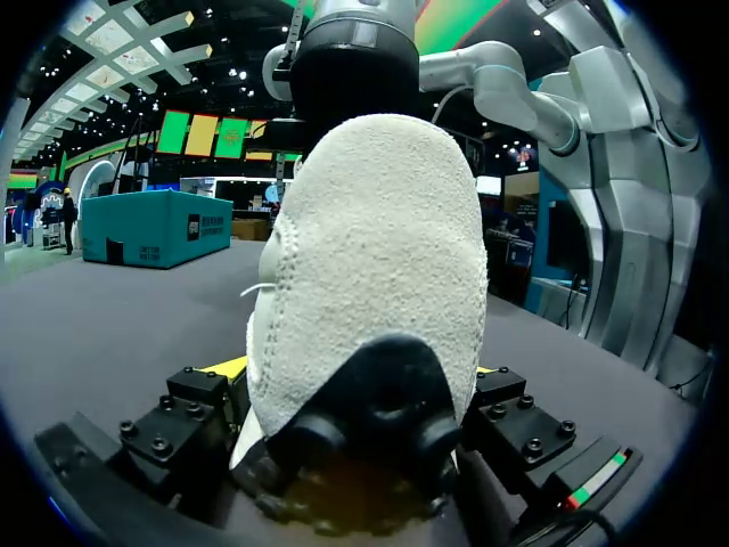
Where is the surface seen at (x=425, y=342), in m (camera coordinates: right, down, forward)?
(0.016, 0.016, 0.051)

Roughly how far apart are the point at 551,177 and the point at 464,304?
692 millimetres

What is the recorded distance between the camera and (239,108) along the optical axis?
4005 mm

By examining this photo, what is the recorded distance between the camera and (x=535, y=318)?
292 millimetres

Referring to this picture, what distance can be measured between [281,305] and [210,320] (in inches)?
7.43

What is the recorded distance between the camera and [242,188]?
419.9cm

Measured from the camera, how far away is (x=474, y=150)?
2.448 m

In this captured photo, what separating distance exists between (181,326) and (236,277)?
195 mm

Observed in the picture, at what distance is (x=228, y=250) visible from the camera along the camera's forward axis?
61.5 centimetres

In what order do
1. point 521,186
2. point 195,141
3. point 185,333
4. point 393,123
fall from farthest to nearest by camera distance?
point 195,141
point 521,186
point 185,333
point 393,123

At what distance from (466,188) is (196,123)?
20.176ft

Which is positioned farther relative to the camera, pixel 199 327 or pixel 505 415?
pixel 199 327

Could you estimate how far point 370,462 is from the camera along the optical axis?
0.045m

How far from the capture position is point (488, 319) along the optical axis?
28.1cm

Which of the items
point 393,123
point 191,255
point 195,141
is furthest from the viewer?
point 195,141

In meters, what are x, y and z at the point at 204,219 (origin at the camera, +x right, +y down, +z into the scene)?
(-0.352, -0.124, 0.470)

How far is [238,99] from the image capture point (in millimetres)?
3913

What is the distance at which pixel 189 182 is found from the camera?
4075 millimetres

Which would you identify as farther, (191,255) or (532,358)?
(191,255)

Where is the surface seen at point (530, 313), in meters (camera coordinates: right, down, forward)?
(0.280, 0.066, 0.311)

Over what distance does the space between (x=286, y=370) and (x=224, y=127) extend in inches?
230.72
